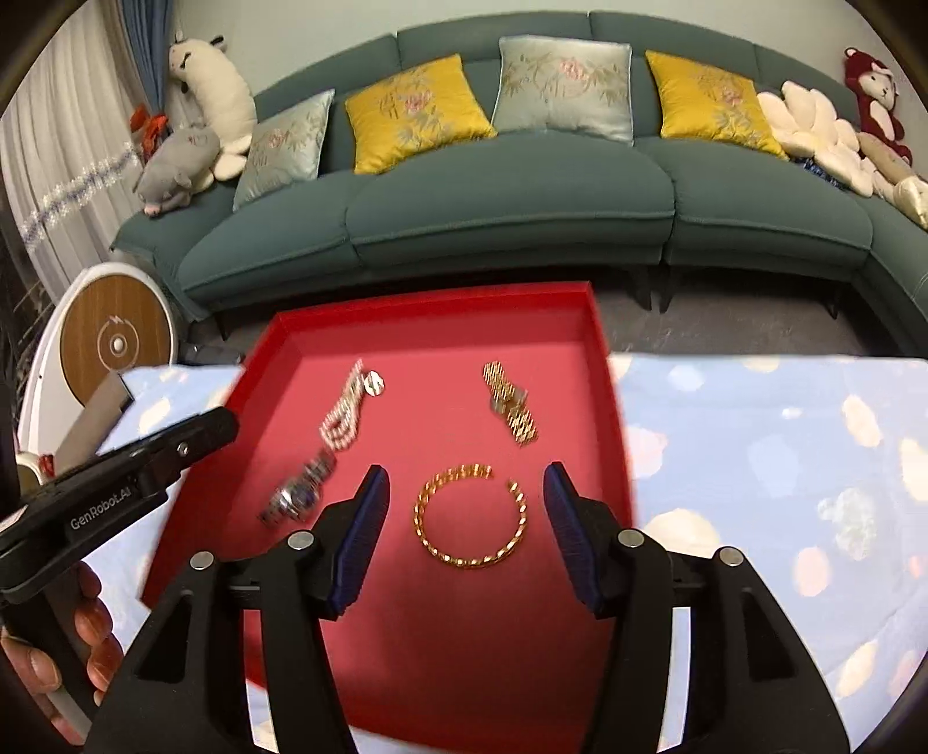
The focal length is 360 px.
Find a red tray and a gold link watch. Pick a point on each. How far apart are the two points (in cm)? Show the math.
Red tray: pixel (430, 302), depth ≈ 23.7 cm
Gold link watch: pixel (511, 403), depth ≈ 21.3 cm
Offset in the image plane ≈ 8.4 cm
Depth offset = 23.7 − 21.3 = 2.4 cm
Total distance = √(offset in the image plane² + depth offset²) = √(8.4² + 2.4²) = 8.7 cm
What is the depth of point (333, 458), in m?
0.212
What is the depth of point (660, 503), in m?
0.155
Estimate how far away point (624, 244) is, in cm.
65.8
